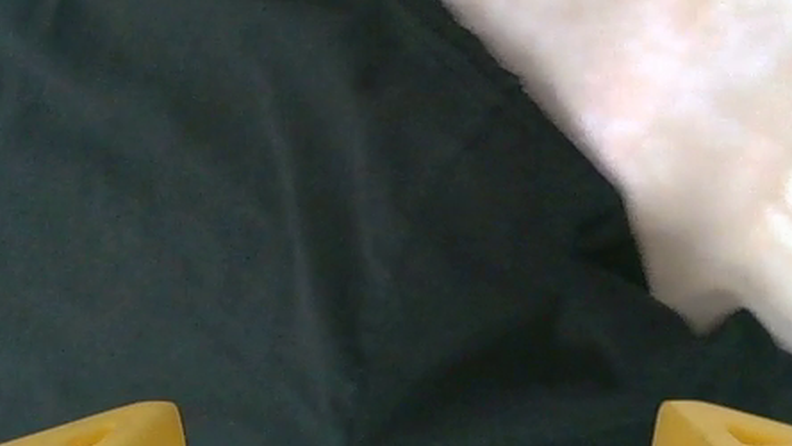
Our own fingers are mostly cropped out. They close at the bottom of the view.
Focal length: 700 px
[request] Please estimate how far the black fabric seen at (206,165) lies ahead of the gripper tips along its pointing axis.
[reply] 24 cm
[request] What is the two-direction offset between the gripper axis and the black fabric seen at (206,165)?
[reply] 10 cm to the left / 7 cm down
